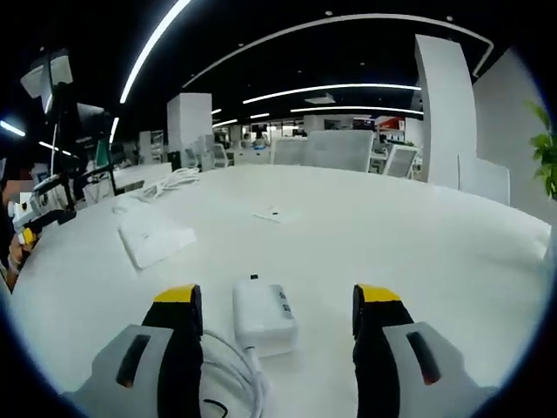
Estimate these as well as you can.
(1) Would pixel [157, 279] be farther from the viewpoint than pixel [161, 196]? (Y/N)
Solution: N
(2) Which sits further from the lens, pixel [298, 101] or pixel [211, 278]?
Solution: pixel [298, 101]
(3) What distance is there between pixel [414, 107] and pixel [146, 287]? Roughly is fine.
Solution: ~542 centimetres
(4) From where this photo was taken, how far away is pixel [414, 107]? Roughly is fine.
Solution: ~316 centimetres
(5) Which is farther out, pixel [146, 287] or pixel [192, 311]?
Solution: pixel [146, 287]
